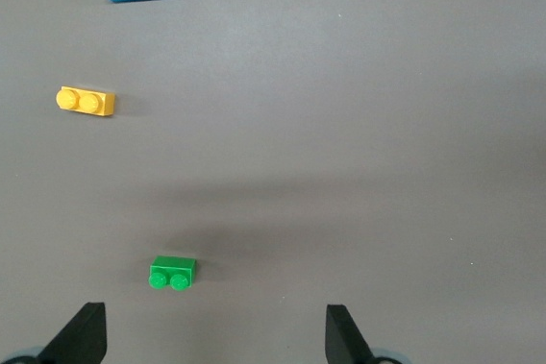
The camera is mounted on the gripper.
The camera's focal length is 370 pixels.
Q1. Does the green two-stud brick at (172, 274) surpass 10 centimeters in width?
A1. no

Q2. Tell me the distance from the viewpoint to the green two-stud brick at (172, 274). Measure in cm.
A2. That's 55.4 centimeters.

